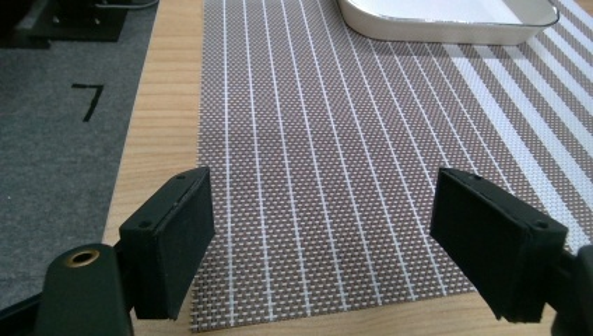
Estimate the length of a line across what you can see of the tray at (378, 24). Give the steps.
Actual size ≈ 13.8 cm
Opposite edges: (347, 22), (554, 22)
Apparent size = 554 − 347 = 207 px
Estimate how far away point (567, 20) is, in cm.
23.5
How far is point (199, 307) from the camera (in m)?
0.10
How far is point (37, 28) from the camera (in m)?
1.06
